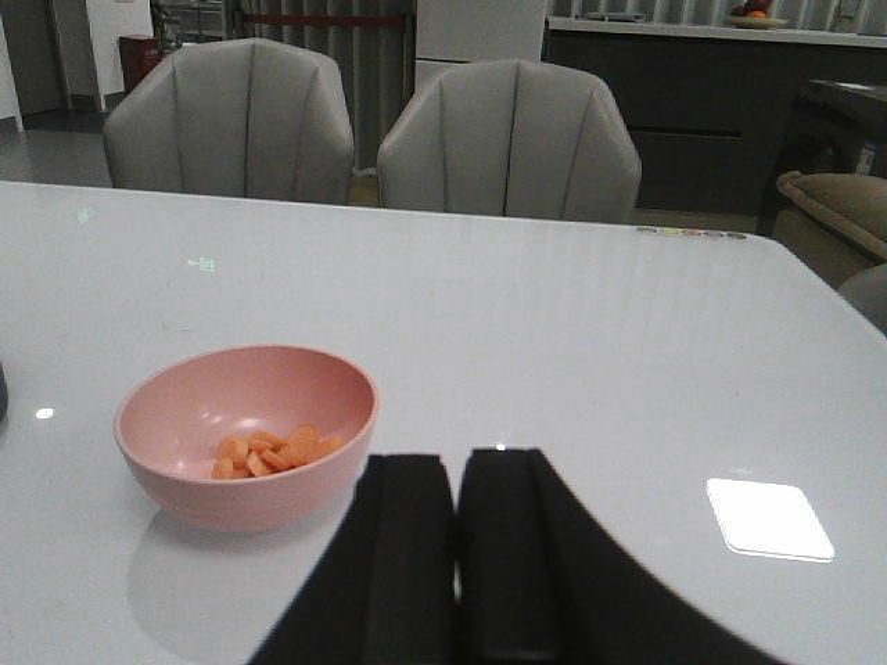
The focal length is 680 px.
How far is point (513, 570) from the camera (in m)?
0.08
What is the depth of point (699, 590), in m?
0.34
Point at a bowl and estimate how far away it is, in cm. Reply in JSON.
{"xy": [208, 398], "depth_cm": 40.9}
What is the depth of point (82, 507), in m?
0.37
